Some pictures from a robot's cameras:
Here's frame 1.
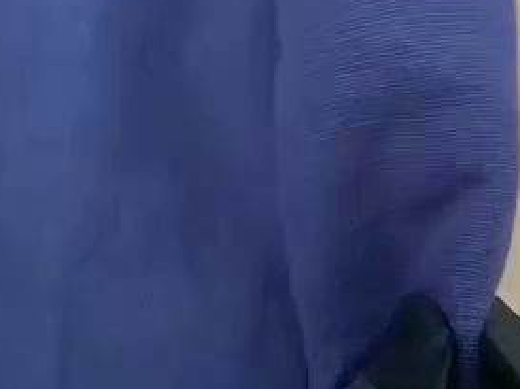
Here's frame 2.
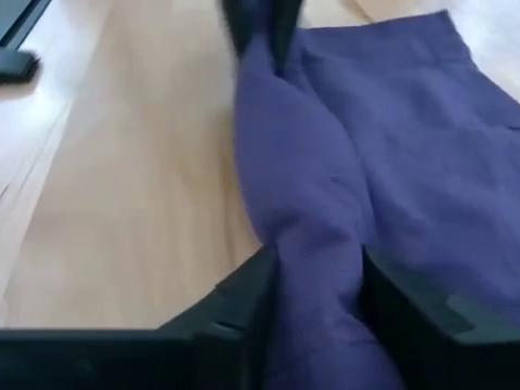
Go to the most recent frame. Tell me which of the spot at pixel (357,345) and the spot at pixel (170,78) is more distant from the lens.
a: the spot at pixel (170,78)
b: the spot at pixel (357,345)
a
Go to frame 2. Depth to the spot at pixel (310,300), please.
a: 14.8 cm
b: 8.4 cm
b
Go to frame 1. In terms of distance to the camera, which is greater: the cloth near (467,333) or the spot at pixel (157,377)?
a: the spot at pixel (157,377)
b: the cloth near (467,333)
a
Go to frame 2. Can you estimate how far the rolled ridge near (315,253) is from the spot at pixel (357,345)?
2.4 cm
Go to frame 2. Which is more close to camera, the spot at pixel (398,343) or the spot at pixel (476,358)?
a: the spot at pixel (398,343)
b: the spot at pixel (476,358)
b
